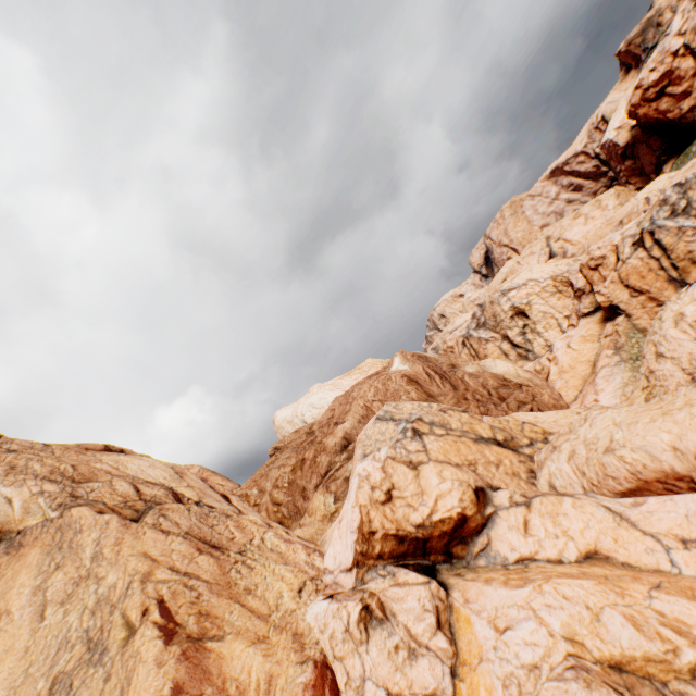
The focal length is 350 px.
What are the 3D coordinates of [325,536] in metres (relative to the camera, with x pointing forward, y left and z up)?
(15.57, 1.00, -8.44)

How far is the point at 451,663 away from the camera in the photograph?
8.65 m

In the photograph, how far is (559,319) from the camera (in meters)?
41.5

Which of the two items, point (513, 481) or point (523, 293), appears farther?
point (523, 293)

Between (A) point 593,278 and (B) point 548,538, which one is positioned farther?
(A) point 593,278

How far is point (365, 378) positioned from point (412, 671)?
17.2m

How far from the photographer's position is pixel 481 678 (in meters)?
7.67

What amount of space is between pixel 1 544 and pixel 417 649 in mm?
13228

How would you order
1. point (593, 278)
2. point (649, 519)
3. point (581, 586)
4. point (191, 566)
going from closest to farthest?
point (581, 586) < point (649, 519) < point (191, 566) < point (593, 278)

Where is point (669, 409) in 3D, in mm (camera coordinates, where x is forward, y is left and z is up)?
(9859, -9105, -1741)

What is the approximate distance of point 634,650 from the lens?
6.74 m

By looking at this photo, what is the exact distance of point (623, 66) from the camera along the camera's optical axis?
6756 centimetres

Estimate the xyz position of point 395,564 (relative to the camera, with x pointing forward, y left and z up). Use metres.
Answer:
(10.92, -1.48, -6.81)

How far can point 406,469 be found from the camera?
13.1m

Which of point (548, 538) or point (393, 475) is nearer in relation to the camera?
point (548, 538)

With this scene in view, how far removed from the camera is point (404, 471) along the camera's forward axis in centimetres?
1307

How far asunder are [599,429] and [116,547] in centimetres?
1593

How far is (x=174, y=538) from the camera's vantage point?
11609 mm

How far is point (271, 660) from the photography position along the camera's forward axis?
877 cm

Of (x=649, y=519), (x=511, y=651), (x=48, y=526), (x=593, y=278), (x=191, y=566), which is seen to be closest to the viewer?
(x=511, y=651)

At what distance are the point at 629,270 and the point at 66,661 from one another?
3483 centimetres

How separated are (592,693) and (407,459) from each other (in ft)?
25.6

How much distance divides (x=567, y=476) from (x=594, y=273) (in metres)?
24.9
